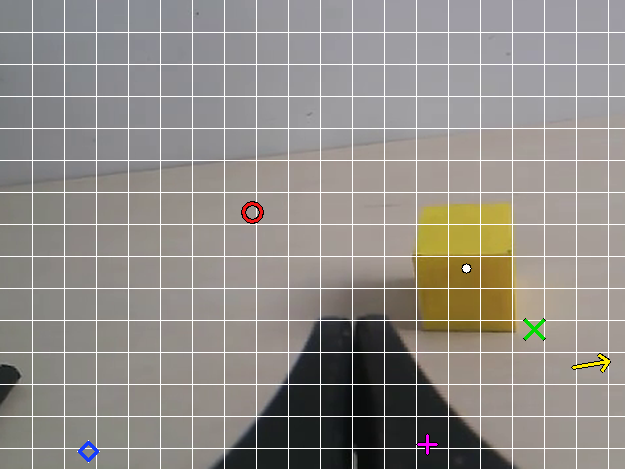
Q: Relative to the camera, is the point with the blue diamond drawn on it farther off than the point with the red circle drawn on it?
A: No
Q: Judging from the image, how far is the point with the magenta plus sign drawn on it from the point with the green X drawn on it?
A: 339 millimetres
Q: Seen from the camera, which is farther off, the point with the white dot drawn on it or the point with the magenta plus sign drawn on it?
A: The point with the white dot drawn on it
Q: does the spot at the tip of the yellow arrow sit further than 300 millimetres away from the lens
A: Yes
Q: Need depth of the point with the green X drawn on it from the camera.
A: 393 millimetres
